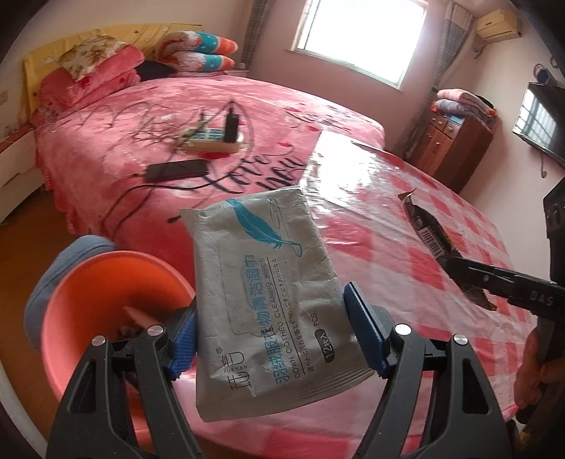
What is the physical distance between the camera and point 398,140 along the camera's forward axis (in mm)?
2214

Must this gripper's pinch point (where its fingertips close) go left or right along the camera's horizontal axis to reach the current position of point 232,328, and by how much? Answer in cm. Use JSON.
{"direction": "left", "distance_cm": 2.1}

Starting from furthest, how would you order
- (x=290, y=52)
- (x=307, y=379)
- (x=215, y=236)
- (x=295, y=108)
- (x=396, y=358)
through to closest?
(x=290, y=52), (x=295, y=108), (x=215, y=236), (x=307, y=379), (x=396, y=358)

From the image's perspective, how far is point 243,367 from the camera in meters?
0.082

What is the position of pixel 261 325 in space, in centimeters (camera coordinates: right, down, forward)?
(-0.9, 4.6, 9.8)

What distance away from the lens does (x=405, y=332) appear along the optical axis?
68 millimetres

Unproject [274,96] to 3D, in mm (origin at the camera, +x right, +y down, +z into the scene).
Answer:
(-30, -804, 1118)

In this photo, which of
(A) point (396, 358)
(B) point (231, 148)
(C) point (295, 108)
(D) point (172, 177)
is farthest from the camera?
(C) point (295, 108)

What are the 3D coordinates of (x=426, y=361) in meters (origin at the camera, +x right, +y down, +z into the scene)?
(0.056, 0.050, 0.057)

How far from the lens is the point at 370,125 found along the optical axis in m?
1.173

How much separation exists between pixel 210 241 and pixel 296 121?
811 millimetres

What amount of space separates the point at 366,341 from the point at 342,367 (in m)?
0.023

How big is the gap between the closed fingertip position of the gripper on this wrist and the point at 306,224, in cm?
4.4

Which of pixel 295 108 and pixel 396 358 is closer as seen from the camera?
pixel 396 358

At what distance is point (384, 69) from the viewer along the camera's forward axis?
182.4cm

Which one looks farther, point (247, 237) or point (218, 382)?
point (247, 237)

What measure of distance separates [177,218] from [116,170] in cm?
23.8

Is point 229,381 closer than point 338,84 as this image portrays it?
Yes

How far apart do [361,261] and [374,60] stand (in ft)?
9.268

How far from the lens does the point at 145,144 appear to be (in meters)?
0.467

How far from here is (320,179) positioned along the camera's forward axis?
11.95 inches

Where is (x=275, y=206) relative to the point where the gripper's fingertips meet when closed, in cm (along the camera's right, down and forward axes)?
(-0.2, -5.0, 0.9)

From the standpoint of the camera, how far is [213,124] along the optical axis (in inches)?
24.82

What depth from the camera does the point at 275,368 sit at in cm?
8.5

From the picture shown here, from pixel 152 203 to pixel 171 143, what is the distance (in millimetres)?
256

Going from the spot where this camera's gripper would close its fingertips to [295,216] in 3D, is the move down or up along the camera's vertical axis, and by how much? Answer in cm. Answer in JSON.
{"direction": "up", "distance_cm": 4.4}

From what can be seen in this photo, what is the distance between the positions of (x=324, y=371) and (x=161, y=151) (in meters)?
0.551
